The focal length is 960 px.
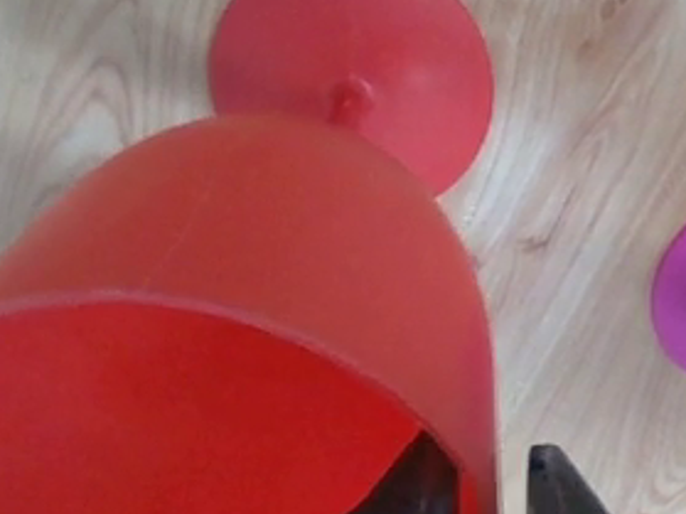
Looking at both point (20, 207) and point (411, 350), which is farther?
point (20, 207)

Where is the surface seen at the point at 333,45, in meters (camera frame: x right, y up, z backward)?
(-0.002, 0.054, -0.255)

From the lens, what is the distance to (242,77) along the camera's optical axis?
10.33 inches

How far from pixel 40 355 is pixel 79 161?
13.2 centimetres

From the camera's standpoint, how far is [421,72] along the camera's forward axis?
0.839ft

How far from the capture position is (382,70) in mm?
256

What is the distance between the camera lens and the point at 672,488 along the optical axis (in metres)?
0.325

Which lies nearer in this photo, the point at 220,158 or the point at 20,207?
the point at 220,158

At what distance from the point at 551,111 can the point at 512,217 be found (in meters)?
0.034

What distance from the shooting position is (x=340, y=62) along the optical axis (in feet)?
0.841

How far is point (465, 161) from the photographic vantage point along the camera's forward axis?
26.7cm

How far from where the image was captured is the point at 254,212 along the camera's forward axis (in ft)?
0.395

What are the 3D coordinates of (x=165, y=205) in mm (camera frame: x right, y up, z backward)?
(-21, 6, -122)

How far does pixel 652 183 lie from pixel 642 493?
0.400 ft

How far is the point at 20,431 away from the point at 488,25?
15.6 cm

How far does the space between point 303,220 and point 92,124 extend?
16.7 centimetres

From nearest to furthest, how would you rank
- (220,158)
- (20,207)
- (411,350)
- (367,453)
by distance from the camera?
(411,350), (220,158), (367,453), (20,207)

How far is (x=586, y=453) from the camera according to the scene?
32.0cm

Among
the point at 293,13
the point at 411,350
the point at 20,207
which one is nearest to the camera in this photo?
the point at 411,350

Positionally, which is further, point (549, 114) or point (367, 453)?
point (549, 114)

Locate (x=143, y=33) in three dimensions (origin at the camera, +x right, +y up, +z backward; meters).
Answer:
(-0.050, 0.057, -0.261)

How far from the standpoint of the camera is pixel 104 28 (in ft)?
0.857
